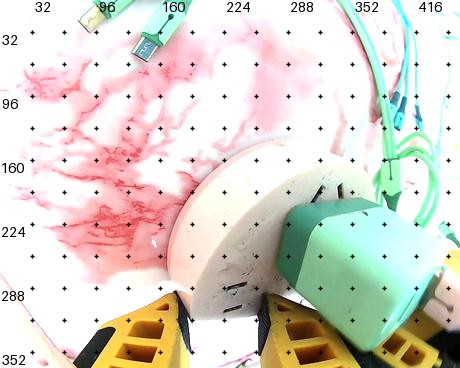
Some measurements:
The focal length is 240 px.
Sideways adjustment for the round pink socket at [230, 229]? Probably 7 mm right.
